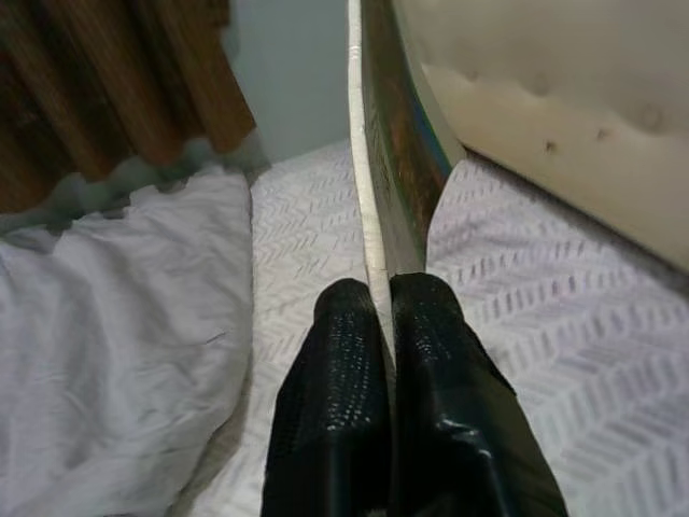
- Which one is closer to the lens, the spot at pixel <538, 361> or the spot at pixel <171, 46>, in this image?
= spot at pixel <538, 361>
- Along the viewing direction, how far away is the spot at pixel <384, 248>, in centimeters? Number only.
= 9.4
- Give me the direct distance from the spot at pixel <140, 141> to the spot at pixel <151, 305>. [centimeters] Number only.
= 38.0
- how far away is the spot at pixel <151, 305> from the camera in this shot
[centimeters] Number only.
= 62.5
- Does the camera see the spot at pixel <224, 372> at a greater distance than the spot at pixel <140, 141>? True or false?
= False.
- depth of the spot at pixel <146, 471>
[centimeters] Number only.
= 37.3
